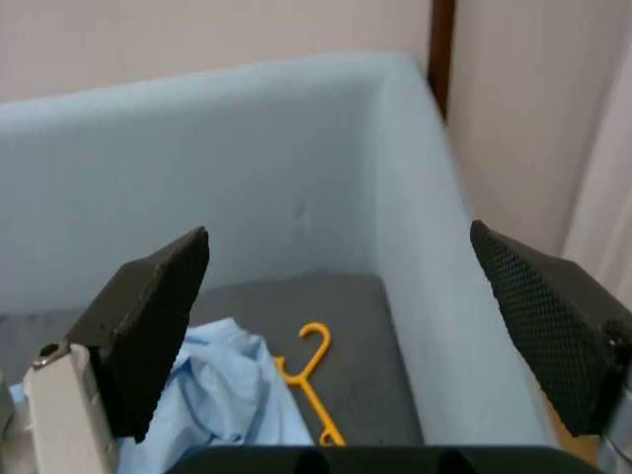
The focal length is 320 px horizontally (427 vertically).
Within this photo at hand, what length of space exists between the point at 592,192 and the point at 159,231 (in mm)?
1052

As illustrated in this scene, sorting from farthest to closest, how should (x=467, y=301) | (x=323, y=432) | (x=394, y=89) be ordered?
(x=394, y=89) → (x=323, y=432) → (x=467, y=301)

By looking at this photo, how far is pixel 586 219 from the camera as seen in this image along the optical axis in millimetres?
803

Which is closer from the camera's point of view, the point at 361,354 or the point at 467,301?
the point at 467,301

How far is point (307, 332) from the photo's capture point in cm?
62.3

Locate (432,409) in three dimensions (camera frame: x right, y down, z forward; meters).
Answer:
(0.151, 0.164, 0.403)

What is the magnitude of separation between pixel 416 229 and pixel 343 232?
306 mm

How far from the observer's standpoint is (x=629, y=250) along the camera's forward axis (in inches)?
27.76

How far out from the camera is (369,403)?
0.496 m

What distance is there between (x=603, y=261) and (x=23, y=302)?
1.455 m

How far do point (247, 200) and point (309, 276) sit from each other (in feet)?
0.648

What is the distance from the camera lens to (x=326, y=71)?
661 mm

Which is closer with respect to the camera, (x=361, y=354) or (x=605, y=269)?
(x=361, y=354)

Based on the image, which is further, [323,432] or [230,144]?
[230,144]

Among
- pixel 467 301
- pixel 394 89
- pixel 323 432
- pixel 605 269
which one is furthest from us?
pixel 605 269

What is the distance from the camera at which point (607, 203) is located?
0.746 metres

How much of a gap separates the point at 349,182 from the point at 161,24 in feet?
1.642

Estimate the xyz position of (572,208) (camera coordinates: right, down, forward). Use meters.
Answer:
(0.741, -0.060, 0.902)

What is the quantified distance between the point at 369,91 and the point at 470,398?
48.5cm

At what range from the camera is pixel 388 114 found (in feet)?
1.981

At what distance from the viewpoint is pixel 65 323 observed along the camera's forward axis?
29.13 inches

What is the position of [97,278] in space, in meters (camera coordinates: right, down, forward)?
(-0.536, 0.078, 0.783)

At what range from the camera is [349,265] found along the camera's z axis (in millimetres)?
784
